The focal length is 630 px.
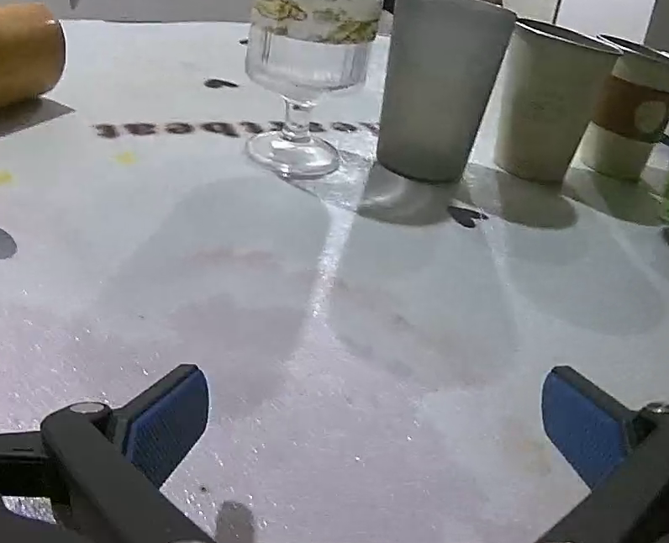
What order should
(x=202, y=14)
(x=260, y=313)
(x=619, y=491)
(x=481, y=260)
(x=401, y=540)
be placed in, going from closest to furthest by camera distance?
(x=619, y=491), (x=401, y=540), (x=260, y=313), (x=481, y=260), (x=202, y=14)

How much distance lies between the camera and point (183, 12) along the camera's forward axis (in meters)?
1.219

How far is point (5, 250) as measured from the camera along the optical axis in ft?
0.803

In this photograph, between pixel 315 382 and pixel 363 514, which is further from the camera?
pixel 315 382

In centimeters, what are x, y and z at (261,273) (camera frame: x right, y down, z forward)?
(-3.1, 0.1, 26.8)

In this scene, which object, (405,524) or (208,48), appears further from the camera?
(208,48)

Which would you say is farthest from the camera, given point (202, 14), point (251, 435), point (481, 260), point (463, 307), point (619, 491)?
point (202, 14)

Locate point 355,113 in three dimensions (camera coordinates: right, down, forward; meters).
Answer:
(0.016, -0.122, 0.477)

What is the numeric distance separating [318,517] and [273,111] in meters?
0.340

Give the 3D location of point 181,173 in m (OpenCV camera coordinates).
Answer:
(-0.085, -0.053, 0.337)

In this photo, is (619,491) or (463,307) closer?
(619,491)

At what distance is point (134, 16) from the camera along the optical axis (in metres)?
1.181

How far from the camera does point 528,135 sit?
1.328ft

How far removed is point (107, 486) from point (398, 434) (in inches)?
5.30

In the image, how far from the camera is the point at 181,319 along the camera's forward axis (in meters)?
0.231

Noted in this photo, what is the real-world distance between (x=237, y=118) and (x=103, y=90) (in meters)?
0.110

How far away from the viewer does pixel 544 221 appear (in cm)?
36.3

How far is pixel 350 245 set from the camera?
302mm

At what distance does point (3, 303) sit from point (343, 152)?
0.244 meters

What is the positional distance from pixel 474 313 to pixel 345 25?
0.165 m

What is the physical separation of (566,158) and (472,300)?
194 mm

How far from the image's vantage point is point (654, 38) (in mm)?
1708

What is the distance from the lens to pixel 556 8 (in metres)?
2.030
